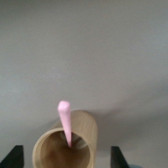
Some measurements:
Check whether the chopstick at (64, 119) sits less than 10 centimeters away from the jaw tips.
yes

